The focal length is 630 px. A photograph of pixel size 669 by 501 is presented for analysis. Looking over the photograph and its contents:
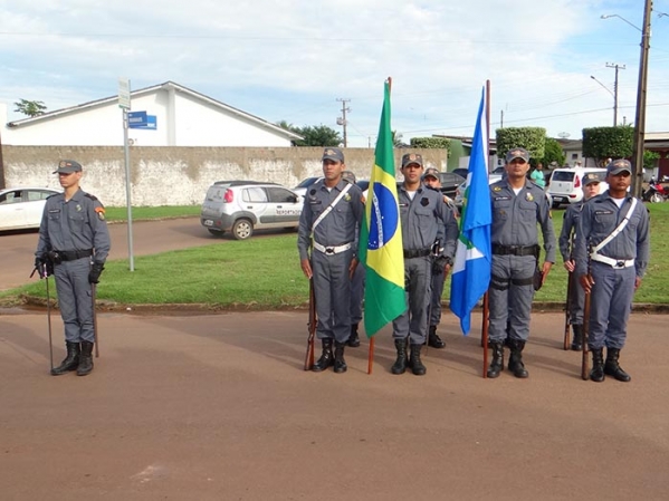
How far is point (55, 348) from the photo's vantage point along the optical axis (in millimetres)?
6675

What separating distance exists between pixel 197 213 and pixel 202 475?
21228 mm

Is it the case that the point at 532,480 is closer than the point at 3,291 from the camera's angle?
Yes

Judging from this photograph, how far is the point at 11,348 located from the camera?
21.9 ft

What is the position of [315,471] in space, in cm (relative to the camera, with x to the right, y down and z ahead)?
(-12, 135, 383)

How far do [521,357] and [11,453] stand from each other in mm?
4223

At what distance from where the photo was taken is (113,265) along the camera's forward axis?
39.1ft

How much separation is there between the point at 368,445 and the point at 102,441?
182cm

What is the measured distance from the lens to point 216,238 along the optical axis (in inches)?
685

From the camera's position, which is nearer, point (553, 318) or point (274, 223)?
point (553, 318)

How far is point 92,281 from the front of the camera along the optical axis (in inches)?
229

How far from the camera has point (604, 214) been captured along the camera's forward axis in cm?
553

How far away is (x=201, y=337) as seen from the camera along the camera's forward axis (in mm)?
7072

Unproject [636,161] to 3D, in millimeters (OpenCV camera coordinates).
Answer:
(8164, -2419, 16993)

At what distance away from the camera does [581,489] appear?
11.8 ft

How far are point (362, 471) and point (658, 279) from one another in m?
7.76

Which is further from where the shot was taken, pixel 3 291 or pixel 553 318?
pixel 3 291

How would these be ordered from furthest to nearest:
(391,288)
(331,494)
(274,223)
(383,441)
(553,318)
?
(274,223) → (553,318) → (391,288) → (383,441) → (331,494)

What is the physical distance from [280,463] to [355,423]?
2.66 feet

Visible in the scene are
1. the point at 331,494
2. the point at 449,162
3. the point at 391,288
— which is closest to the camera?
the point at 331,494

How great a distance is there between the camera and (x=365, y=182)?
20.7m

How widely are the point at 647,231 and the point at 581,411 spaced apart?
182 cm

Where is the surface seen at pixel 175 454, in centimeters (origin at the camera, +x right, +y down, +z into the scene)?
(-103, 132, 407)
